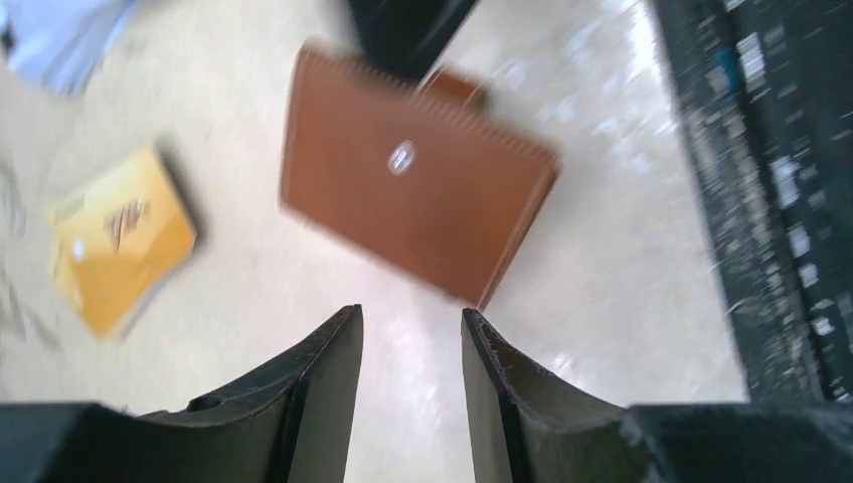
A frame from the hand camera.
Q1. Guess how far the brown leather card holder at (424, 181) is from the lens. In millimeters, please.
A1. ~163 millimeters.

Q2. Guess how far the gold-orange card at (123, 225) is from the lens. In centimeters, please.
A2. ~22.5 centimeters.

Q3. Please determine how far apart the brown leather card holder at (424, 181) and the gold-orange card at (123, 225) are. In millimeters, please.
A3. ~172 millimeters.

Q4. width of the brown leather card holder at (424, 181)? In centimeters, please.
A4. ~10.5 centimeters.

